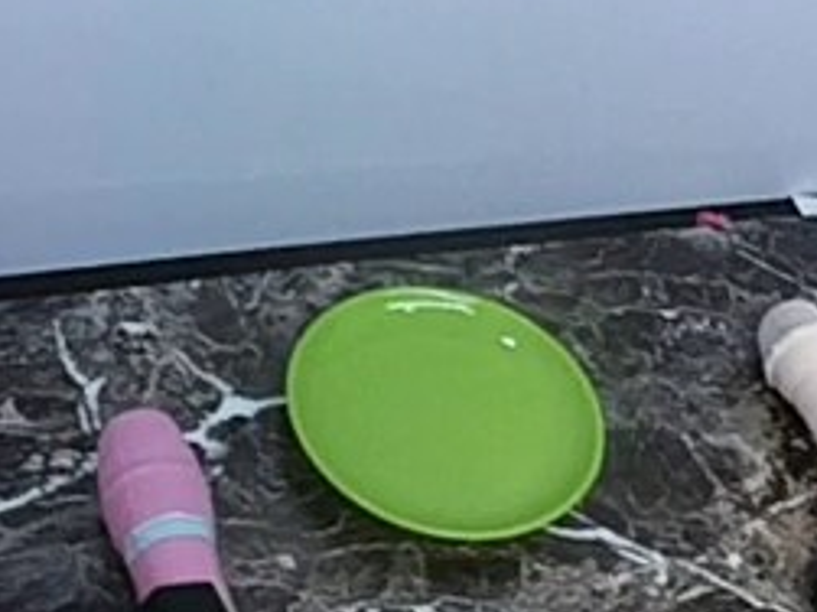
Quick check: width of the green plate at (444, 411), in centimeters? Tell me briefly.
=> Side to side, the width of the green plate at (444, 411) is about 15.0 centimeters.
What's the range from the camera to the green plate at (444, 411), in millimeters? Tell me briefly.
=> The green plate at (444, 411) appears at a camera distance of 523 millimeters.
